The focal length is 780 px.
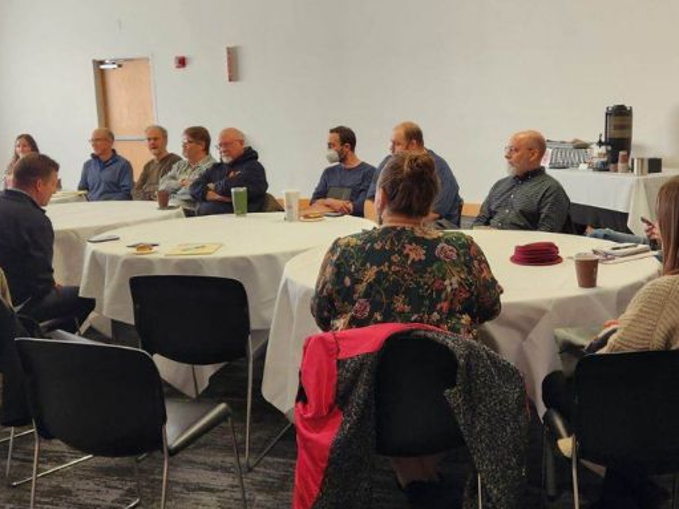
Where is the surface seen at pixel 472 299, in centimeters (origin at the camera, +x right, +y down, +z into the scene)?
(39, 13, 230)

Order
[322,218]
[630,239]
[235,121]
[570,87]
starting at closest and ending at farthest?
[630,239] → [322,218] → [570,87] → [235,121]

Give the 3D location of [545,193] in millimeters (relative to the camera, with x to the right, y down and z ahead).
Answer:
(1088, -324, 4087)

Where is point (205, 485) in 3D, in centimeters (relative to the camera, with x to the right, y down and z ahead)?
(-49, 84, 289)

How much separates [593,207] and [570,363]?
4.10 metres

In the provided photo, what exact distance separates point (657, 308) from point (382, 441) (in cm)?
79

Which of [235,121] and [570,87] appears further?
[235,121]

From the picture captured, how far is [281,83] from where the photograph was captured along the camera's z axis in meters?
8.82

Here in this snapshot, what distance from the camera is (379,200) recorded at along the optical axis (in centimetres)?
240

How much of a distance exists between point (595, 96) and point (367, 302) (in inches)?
209

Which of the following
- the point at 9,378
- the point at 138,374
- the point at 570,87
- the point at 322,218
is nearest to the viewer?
the point at 138,374

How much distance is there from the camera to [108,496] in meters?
2.84

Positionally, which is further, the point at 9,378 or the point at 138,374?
the point at 9,378

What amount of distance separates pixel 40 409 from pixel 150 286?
78cm

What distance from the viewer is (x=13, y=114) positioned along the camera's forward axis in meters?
10.1

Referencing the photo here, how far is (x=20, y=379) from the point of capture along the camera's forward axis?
8.34ft

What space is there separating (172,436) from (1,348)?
96cm

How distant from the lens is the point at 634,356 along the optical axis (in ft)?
6.04

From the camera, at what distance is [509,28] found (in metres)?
7.37

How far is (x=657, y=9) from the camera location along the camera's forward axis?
6300 mm

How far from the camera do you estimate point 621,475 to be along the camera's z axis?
2.49 m

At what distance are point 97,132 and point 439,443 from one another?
506 cm

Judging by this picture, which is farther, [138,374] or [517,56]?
[517,56]
